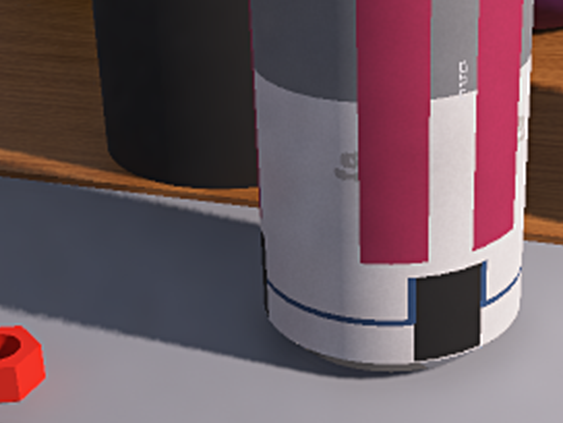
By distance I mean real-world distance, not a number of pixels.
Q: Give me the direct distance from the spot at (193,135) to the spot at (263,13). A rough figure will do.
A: 116 millimetres
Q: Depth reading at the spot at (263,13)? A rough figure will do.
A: 324 millimetres
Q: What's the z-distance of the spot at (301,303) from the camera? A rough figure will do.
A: 348 millimetres
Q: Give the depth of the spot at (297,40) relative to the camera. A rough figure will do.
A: 318 millimetres
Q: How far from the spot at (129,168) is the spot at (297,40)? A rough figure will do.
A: 150 millimetres
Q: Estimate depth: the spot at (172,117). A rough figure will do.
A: 436 millimetres
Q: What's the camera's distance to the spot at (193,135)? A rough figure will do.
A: 436 millimetres
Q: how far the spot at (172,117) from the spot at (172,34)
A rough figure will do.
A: 26 millimetres
